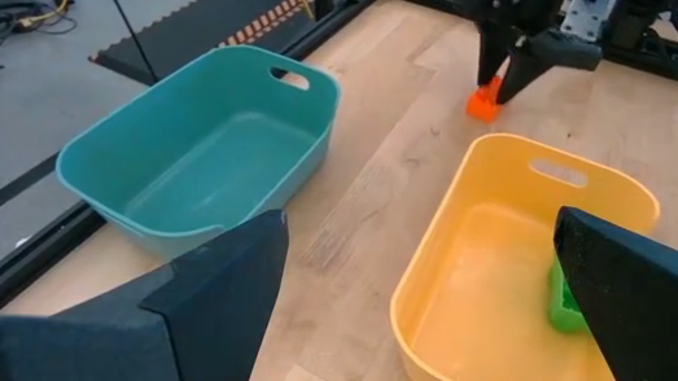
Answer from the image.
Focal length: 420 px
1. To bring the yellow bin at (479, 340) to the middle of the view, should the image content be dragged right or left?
Left.
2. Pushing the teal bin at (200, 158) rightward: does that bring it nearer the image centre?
Yes.
